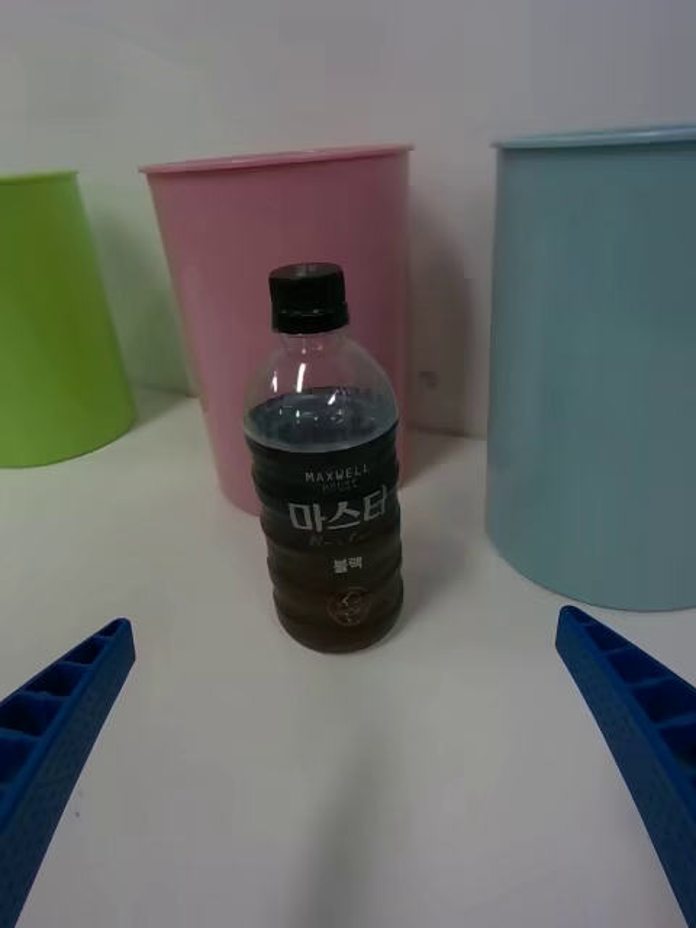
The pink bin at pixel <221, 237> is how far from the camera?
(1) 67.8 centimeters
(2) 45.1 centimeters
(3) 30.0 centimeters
3
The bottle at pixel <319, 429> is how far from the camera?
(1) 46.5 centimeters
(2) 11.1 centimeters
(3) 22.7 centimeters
3
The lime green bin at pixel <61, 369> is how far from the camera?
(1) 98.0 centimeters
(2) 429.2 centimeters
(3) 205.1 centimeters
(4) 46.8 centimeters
4
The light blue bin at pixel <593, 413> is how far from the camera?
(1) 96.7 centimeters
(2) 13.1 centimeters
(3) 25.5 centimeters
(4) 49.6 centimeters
3
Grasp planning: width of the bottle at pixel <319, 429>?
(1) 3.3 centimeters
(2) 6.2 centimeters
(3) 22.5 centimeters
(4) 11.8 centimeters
2
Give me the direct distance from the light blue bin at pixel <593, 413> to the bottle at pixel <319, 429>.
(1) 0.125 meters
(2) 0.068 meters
1
